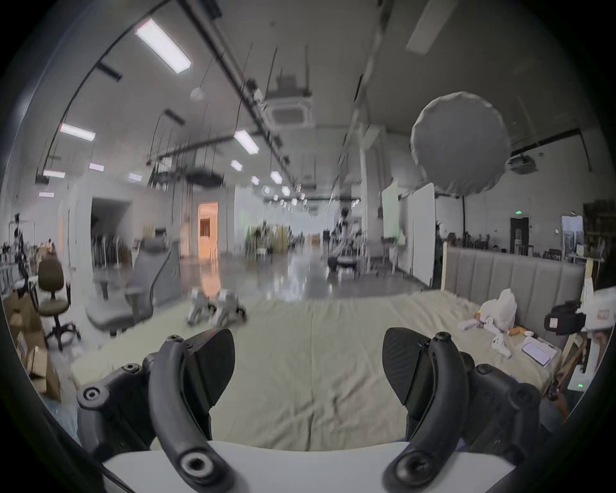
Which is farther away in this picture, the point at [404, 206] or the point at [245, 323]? point at [404, 206]
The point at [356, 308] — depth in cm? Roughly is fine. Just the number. 106
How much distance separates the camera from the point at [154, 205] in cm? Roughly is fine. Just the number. 528
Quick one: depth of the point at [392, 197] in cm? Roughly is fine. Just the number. 410
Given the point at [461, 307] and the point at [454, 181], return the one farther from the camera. point at [454, 181]
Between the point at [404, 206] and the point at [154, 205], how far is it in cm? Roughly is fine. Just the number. 841
